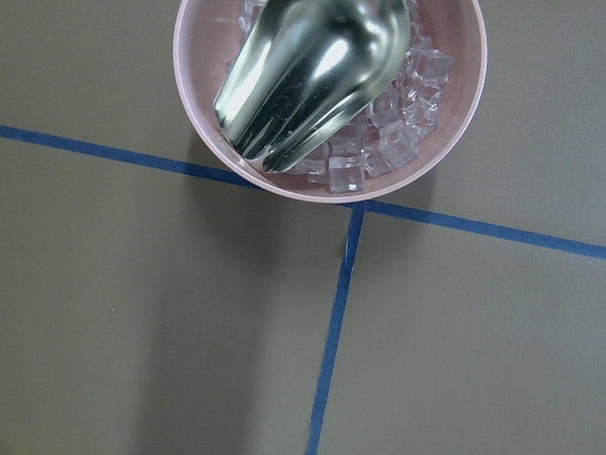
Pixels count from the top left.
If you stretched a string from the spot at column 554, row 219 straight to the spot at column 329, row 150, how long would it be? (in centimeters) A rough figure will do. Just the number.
20

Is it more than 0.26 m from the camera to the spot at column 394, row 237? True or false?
true

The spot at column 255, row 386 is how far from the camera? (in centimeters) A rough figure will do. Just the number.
37

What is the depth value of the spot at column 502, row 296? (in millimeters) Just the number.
378

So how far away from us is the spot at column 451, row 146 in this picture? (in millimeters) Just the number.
291

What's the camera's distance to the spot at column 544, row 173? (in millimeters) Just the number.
385

